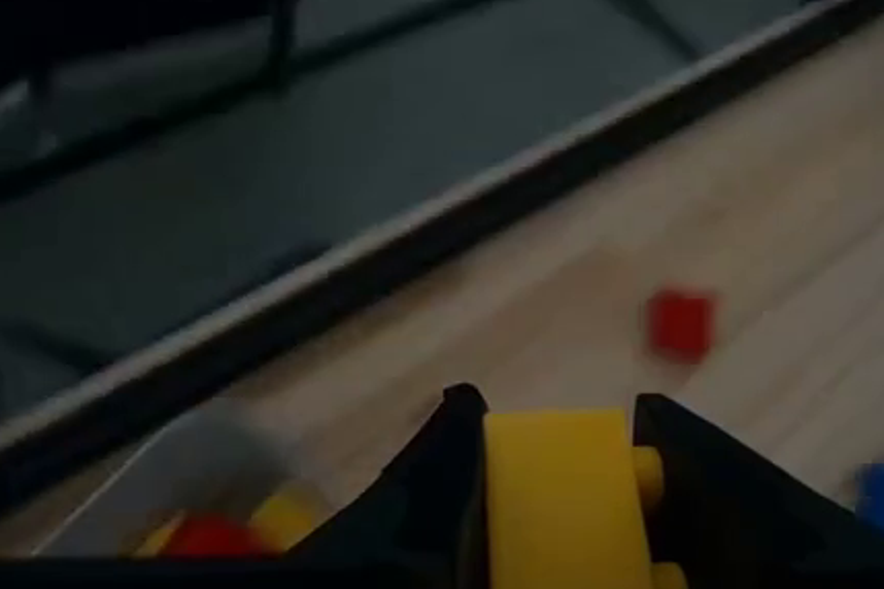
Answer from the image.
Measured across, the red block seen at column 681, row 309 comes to 3.4cm.
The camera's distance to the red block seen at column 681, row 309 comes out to 35.7cm.
